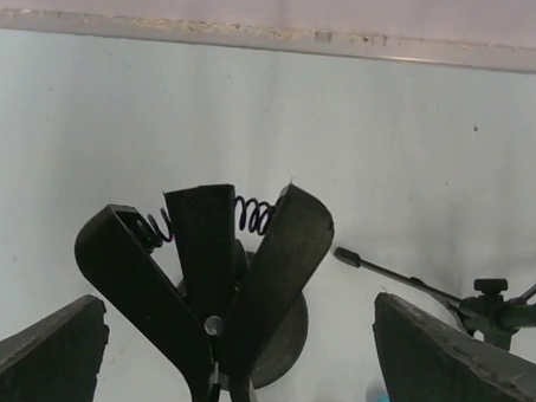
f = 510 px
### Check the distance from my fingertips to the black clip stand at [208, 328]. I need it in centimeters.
4.5 centimeters.

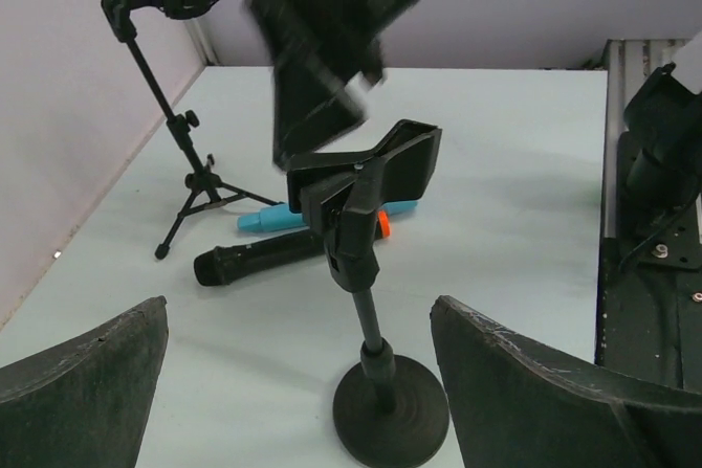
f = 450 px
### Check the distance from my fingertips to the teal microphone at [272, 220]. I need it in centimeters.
44.3 centimeters.

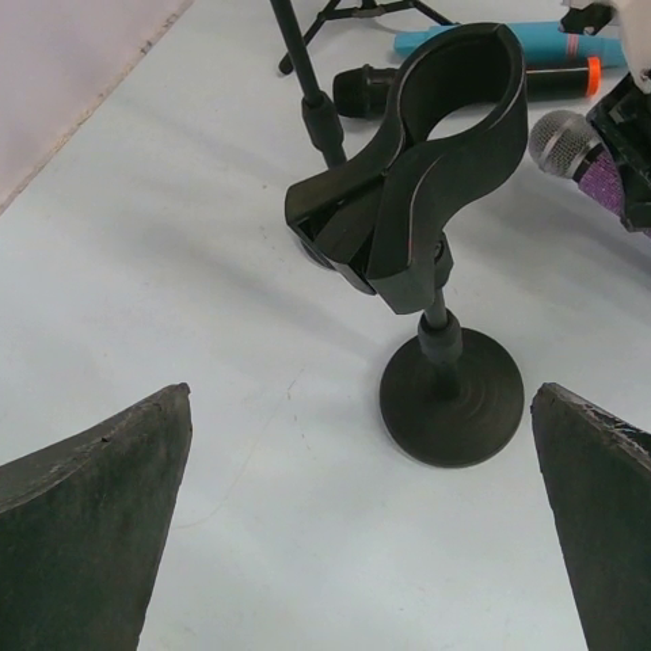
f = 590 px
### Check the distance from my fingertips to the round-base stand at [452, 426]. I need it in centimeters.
29.7 centimeters.

